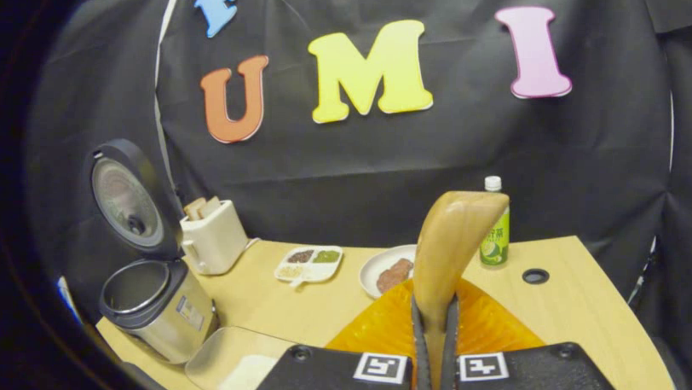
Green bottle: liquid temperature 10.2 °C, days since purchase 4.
<question>Please tell me the depth of the plate at x=386, y=270 as seen from the camera. In meters, please. Number only.</question>
<answer>0.557</answer>
<question>Camera-wise, the spot at pixel x=555, y=2 or the spot at pixel x=399, y=322, which is closer?</question>
<answer>spot at pixel x=399, y=322</answer>
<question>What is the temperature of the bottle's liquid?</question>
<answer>10.2 °C</answer>
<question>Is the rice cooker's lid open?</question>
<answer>Yes, it's open.</answer>
<question>Which one is more in the foreground, the spoon at x=446, y=260 or the spot at pixel x=462, y=101?</question>
<answer>spoon at x=446, y=260</answer>
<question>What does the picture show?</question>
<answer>A gripper holds a wooden utensil over a light wood table with an open cooker, a toaster, dishes of food and a green bottle, in front of a black backdrop with colourful letters.</answer>
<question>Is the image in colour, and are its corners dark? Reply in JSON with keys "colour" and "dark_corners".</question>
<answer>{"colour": true, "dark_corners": true}</answer>
